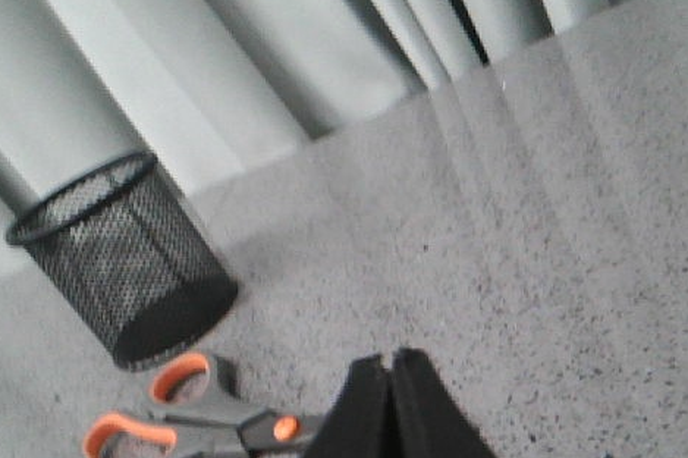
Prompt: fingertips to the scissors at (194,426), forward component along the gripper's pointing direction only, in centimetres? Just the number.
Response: 17.2

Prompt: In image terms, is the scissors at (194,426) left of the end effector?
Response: Yep.

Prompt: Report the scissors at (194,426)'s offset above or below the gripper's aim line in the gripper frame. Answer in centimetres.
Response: 13.3 down

